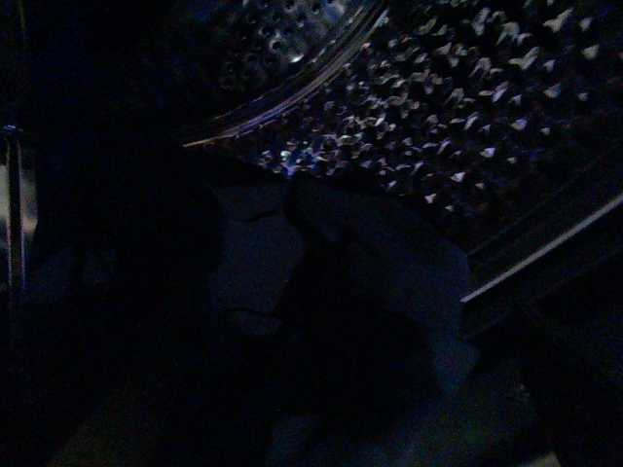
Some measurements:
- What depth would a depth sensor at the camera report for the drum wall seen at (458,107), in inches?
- Looks like 13.8 inches.
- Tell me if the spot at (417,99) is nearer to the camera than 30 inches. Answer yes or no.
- Yes.
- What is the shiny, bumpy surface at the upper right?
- a metal drum wall
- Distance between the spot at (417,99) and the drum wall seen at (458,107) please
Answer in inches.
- Just about 1.8 inches.
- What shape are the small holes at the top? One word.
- round
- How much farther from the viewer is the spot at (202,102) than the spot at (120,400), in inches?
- I'd say 14.9 inches.
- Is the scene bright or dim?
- very dim
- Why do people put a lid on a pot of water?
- A lid traps heat so the water boils faster.
